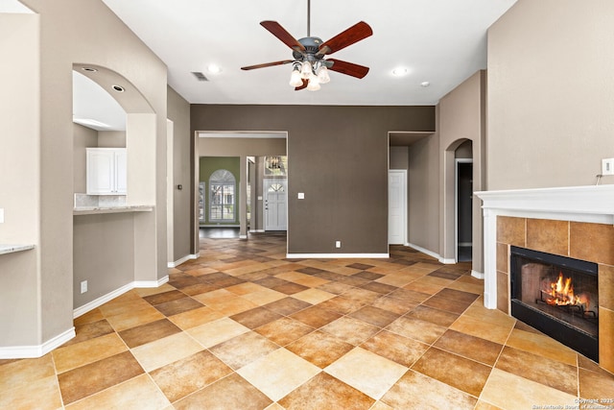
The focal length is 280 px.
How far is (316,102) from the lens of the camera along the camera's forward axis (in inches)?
214

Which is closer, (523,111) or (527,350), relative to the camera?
(527,350)

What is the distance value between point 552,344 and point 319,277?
2.66m

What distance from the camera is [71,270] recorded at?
2.35 m

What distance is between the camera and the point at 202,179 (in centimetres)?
1209

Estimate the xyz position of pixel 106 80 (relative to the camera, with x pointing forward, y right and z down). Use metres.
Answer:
(3.00, -2.18, -1.36)

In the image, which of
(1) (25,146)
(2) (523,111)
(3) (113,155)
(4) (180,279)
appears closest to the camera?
(1) (25,146)

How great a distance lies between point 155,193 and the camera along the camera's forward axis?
11.8 ft

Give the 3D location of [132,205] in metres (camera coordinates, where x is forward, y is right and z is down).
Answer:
(3.47, -2.19, 0.01)

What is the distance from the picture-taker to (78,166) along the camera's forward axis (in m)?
6.21

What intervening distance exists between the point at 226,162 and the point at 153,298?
31.3 feet

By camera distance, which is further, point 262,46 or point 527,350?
point 262,46

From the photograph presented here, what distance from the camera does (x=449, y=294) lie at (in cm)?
341

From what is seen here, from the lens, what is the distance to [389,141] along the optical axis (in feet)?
19.7

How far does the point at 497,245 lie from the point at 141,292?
4.21 m

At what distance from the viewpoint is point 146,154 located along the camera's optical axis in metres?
3.57

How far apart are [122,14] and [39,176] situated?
6.39ft

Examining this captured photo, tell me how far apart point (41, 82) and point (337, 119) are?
4461 millimetres

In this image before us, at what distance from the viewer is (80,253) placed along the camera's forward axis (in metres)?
2.85

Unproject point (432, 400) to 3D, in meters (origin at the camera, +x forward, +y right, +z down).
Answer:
(1.58, 0.72, 1.12)

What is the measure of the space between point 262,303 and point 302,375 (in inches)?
53.5

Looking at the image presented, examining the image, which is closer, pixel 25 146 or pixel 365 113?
pixel 25 146

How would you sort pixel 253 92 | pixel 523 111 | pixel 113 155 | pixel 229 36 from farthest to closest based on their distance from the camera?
1. pixel 113 155
2. pixel 253 92
3. pixel 229 36
4. pixel 523 111
